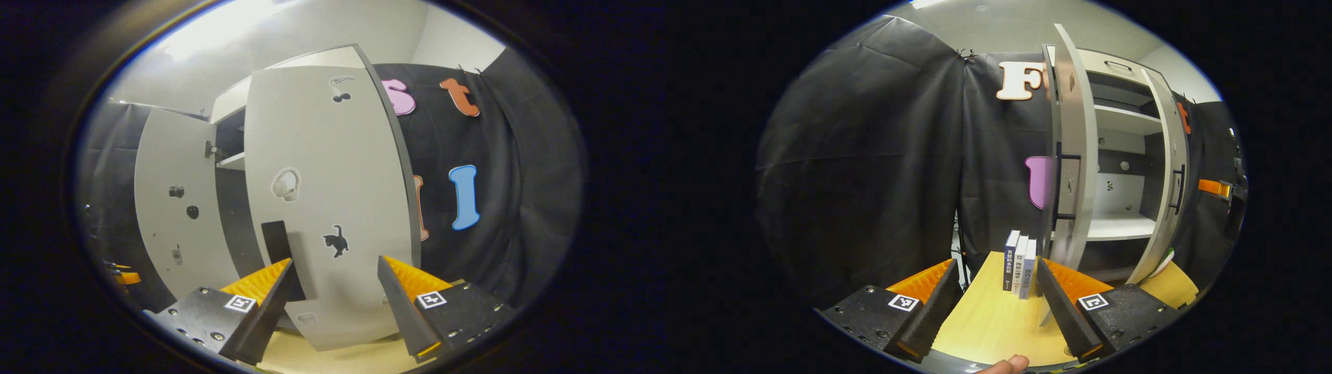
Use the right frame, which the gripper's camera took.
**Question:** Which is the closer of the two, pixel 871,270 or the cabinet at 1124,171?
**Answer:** pixel 871,270

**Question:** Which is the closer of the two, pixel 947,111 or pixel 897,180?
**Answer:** pixel 897,180

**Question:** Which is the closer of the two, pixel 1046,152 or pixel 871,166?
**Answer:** pixel 871,166

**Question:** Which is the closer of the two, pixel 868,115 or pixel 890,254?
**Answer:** pixel 868,115

